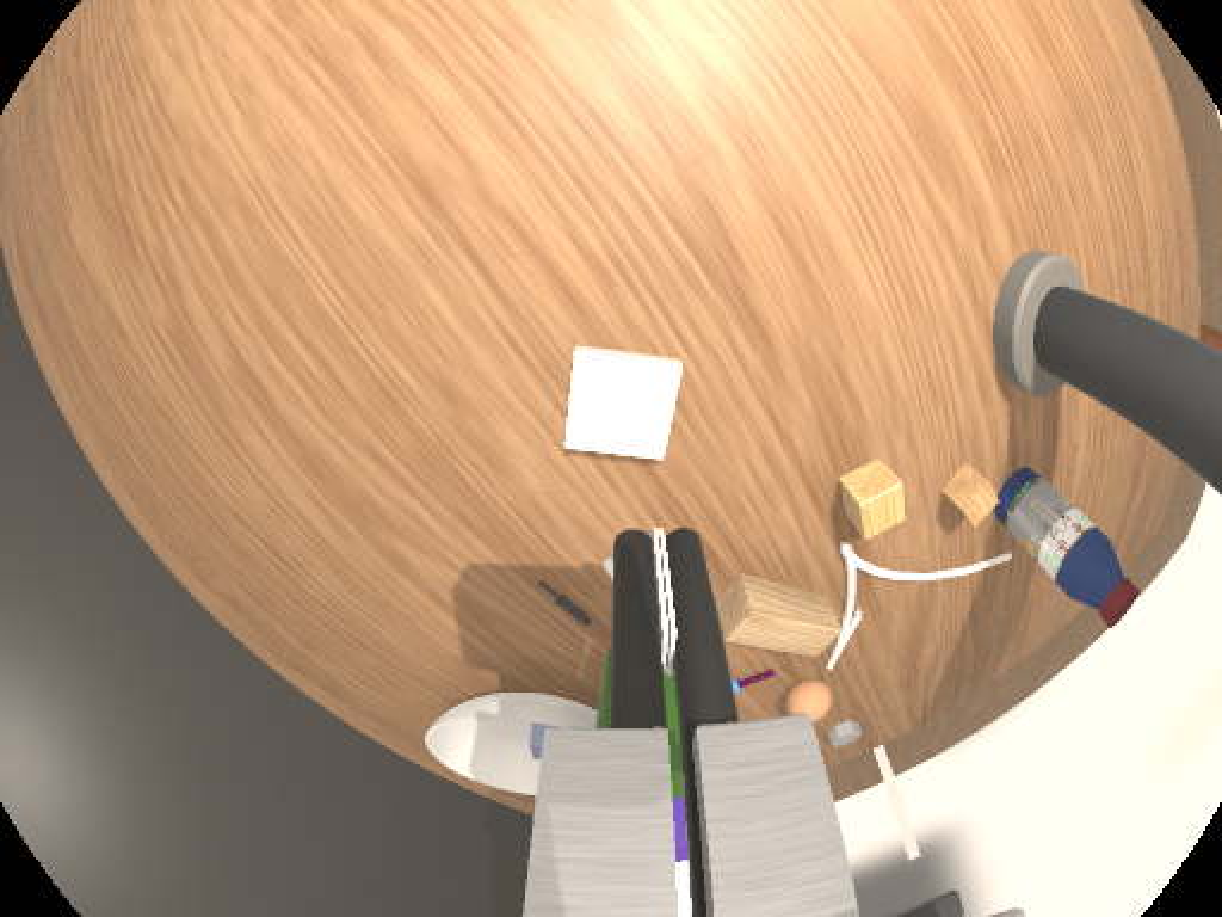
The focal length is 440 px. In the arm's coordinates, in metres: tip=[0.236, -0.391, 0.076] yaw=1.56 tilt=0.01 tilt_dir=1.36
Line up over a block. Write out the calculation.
Block: at (872, 497)
Spot straight below the gripper: (641, 432)
Error right in the picture ≈ 0.120 m
Error up in the picture ≈ -0.030 m
Picture right, in the arm's axes = (cos(yaw), sin(yaw)) = (cos(1.56), sin(1.56)) = (0.011, 1.000)
Picture up, in the arm's axes = (-sin(yaw), cos(yaw)) = (-1.000, 0.011)
Move = error right × picture right + error up × picture up = 0.120 × (0.011, 1.000) + (-0.030) × (-1.000, 0.011) = (0.031, 0.120) m
Goal = tip + move = (0.236, -0.391) + (0.031, 0.120) = (0.267, -0.271) m
Distance to move = √(0.031² + 0.120²) = 0.124 m
Already lined up (within 0.02 m)? 0.124 ≥ 0.02, so no
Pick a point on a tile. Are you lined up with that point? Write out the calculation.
Tile: at (621, 402)
Spot straight below the gripper: (641, 432)
Error right in the picture ≈ -0.008 m
Error up in the picture ≈ 0.015 m
Picture right, in the arm's axes = (cos(yaw), sin(yaw)) = (cos(1.56), sin(1.56)) = (0.011, 1.000)
Picture up, in the arm's axes = (-sin(yaw), cos(yaw)) = (-1.000, 0.011)
Move = error right × picture right + error up × picture up = -0.008 × (0.011, 1.000) + 0.015 × (-1.000, 0.011) = (-0.015, -0.008) m
Goal = tip + move = (0.236, -0.391) + (-0.015, -0.008) = (0.221, -0.399) m
Distance to move = √((-0.015)² + (-0.008)²) = 0.017 m
Lined up (within 0.02 m)? 0.017 < 0.02, so yes
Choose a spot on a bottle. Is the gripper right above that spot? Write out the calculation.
Bottle: at (1065, 545)
Spot straight below the gripper: (641, 432)
Error right in the picture ≈ 0.270 m
Error up in the picture ≈ -0.047 m
Picture right, in the arm's axes = (cos(yaw), sin(yaw)) = (cos(1.56), sin(1.56)) = (0.011, 1.000)
Picture up, in the arm's axes = (-sin(yaw), cos(yaw)) = (-1.000, 0.011)
Move = error right × picture right + error up × picture up = 0.270 × (0.011, 1.000) + (-0.047) × (-1.000, 0.011) = (0.050, 0.269) m
Goal = tip + move = (0.236, -0.391) + (0.050, 0.269) = (0.286, -0.122) m
Distance to move = √(0.050² + 0.269²) = 0.274 m
Lined up (within 0.02 m)? 0.274 ≥ 0.02, so no
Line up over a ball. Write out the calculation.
Ball: at (810, 698)
Spot straight below the gripper: (641, 432)
Error right in the picture ≈ 0.141 m
Error up in the picture ≈ -0.228 m
Picture right, in the arm's axes = (cos(yaw), sin(yaw)) = (cos(1.56), sin(1.56)) = (0.011, 1.000)
Picture up, in the arm's axes = (-sin(yaw), cos(yaw)) = (-1.000, 0.011)
Move = error right × picture right + error up × picture up = 0.141 × (0.011, 1.000) + (-0.228) × (-1.000, 0.011) = (0.230, 0.138) m
Goal = tip + move = (0.236, -0.391) + (0.230, 0.138) = (0.466, -0.253) m
Distance to move = √(0.230² + 0.138²) = 0.268 m
Already lined up (within 0.02 m)? 0.268 ≥ 0.02, so no
